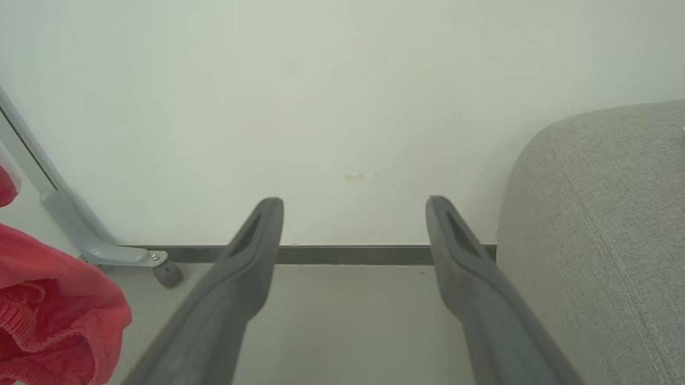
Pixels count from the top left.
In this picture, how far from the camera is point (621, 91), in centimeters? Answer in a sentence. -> From the viewpoint of this photo, point (621, 91) is 43.9 cm away.
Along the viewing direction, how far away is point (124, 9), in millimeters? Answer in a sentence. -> Point (124, 9) has a depth from the camera of 549 mm.
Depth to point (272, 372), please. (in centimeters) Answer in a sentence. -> The distance from the camera to point (272, 372) is 59.4 cm.
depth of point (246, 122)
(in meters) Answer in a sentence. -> The range from the camera to point (246, 122) is 0.612 m.
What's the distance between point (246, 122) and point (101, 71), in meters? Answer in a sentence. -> The estimated distance from point (101, 71) to point (246, 122) is 0.258 m.
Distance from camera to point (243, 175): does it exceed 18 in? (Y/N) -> Y
